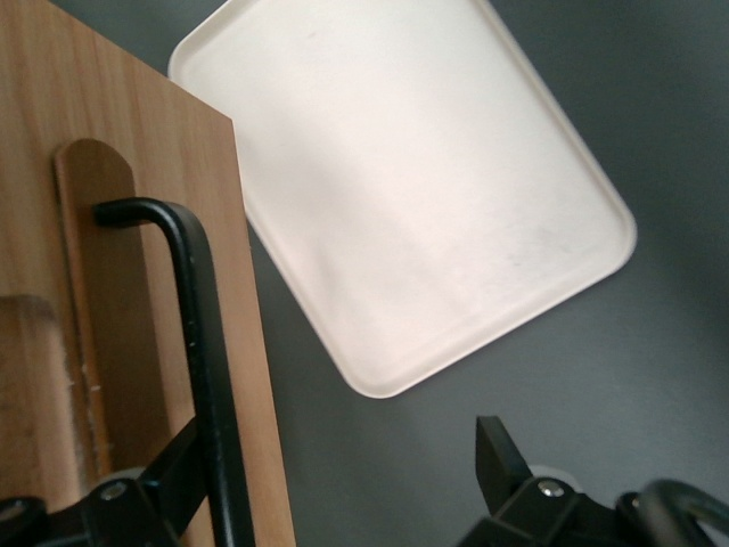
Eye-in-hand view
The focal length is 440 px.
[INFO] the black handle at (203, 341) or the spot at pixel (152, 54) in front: black handle at (203, 341)
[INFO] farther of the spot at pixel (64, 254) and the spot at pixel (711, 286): spot at pixel (711, 286)
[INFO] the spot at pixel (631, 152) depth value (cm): 35.1
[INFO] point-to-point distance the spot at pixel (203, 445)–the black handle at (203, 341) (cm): 2.9
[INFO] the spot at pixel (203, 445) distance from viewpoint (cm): 12.4
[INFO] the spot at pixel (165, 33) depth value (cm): 42.9
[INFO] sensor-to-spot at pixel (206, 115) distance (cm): 23.4
